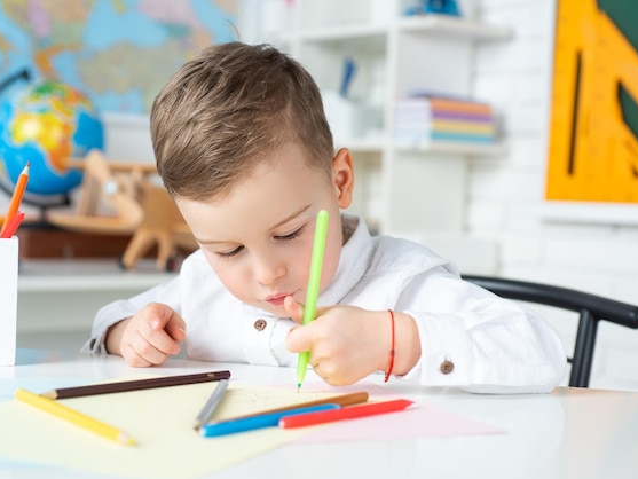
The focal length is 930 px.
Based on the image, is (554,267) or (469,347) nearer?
(469,347)

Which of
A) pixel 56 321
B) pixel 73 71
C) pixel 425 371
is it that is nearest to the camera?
pixel 425 371

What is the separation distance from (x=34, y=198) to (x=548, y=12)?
1.40 meters

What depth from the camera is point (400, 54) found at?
7.89 ft

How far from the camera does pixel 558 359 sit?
34.2 inches

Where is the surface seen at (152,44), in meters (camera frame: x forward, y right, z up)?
(2.70, -0.48, 0.56)

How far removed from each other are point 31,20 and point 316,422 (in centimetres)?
206

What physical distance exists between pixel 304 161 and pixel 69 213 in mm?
1739

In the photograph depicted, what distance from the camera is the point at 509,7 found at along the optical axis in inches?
96.0

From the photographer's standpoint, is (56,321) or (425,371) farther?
(56,321)

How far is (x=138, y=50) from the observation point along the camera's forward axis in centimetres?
267

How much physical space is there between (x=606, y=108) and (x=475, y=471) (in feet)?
5.90

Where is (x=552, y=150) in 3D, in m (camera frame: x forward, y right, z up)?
(2.30, 0.58, 0.22)

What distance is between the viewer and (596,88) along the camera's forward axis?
2230 millimetres

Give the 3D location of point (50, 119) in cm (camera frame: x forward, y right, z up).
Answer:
(228, -65, 29)

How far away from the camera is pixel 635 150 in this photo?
215 centimetres

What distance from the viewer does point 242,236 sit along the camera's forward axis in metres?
0.88

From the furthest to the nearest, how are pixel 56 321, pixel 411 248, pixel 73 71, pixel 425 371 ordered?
1. pixel 73 71
2. pixel 56 321
3. pixel 411 248
4. pixel 425 371

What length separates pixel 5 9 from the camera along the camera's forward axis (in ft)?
7.88

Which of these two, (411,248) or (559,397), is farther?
(411,248)

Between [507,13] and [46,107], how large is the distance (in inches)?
47.4

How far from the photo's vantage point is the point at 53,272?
2.08 metres

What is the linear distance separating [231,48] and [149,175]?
150 cm
